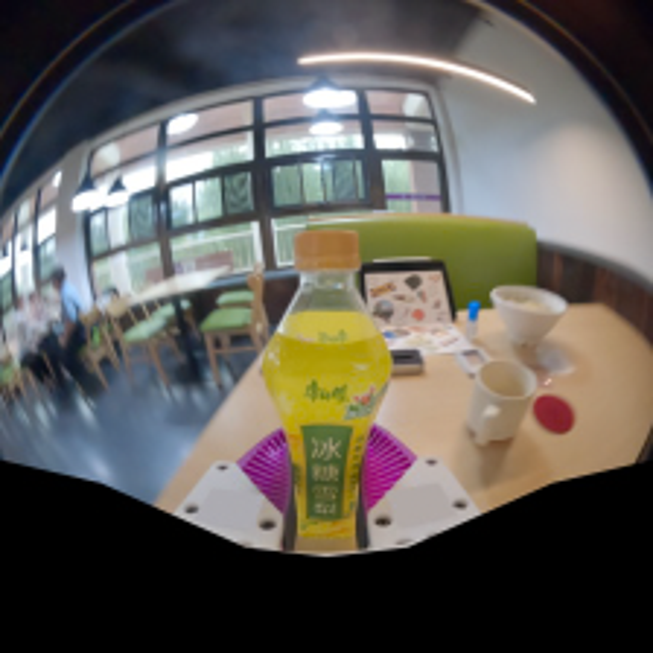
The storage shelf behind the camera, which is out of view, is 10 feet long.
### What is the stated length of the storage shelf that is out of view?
10 feet

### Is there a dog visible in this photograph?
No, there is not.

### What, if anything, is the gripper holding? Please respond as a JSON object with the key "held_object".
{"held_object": "bottle of yellow drink"}

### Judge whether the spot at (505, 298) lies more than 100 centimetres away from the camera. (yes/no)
No

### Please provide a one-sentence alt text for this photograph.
A wide-angle view of a dining area with wooden tables, large windows and a drink in the foreground.

